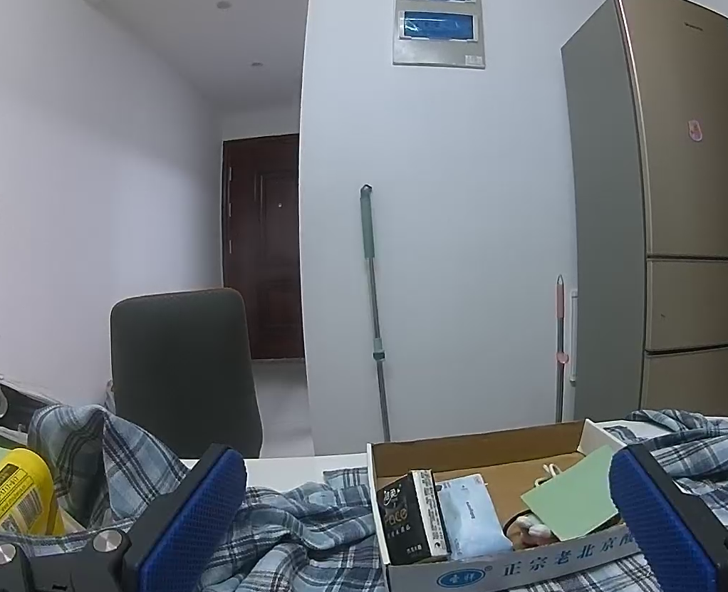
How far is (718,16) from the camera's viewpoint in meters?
0.83

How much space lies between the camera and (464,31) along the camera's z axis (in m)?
1.37

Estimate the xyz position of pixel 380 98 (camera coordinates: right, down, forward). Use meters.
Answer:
(0.040, -0.683, 1.411)

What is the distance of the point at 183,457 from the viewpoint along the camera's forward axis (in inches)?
40.05

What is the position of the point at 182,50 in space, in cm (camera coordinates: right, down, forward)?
(-132.7, -170.3, 252.5)

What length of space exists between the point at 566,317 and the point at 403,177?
0.76 meters

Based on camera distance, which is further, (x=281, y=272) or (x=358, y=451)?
(x=281, y=272)

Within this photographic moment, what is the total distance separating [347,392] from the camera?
4.852 ft

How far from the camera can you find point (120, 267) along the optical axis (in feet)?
7.75

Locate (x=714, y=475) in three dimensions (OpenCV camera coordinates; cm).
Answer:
(34.8, 18.1, 30.9)

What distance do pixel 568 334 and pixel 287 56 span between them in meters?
2.75

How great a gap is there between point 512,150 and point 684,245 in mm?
691

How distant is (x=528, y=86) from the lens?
137.7 centimetres

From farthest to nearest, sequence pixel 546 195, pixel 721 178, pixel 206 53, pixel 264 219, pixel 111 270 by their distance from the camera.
pixel 264 219, pixel 206 53, pixel 111 270, pixel 546 195, pixel 721 178

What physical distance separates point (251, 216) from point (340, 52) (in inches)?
112.99

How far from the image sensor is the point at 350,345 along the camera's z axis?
4.817 feet

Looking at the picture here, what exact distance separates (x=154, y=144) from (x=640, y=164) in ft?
9.58

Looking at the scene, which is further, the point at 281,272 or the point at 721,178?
the point at 281,272

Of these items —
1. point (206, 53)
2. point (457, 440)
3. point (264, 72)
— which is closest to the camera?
point (457, 440)

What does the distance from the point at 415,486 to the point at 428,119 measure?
1.36 m

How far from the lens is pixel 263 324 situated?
163.57 inches

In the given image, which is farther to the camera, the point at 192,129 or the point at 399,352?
the point at 192,129

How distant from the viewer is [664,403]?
0.95 meters
